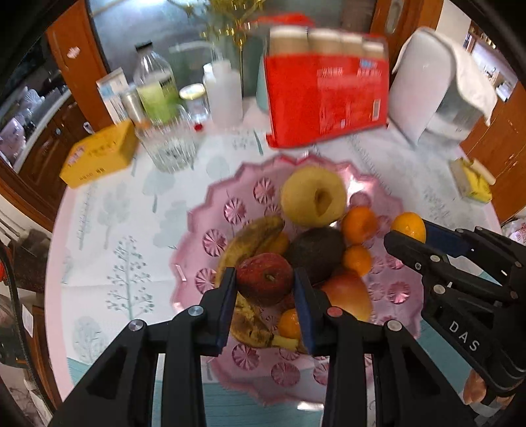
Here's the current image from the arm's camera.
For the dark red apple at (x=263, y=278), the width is 1.3 inches.
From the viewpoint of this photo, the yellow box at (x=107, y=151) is 10.8 inches away.
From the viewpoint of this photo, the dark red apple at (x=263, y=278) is 4.1 inches away.
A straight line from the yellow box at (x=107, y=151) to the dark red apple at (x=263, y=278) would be 14.4 inches long.
